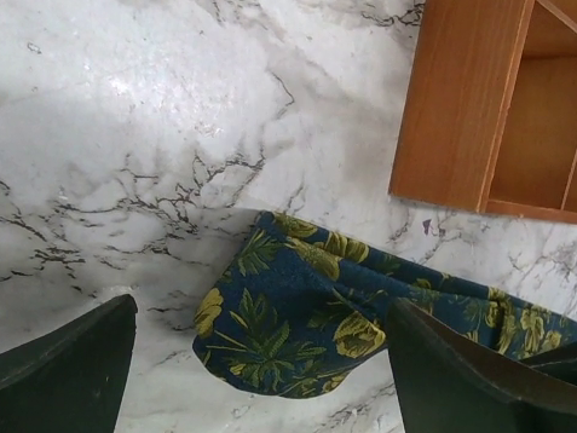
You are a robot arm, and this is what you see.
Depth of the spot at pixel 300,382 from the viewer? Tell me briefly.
Somewhere near 15.6 cm.

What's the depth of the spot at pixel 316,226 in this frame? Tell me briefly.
Close to 20.6 cm.

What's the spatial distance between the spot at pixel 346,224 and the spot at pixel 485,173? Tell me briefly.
That's roughly 6.4 cm.

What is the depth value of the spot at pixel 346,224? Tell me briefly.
Looks like 22.5 cm.

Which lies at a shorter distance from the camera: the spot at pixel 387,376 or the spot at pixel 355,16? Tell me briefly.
It looks like the spot at pixel 355,16 is nearer.

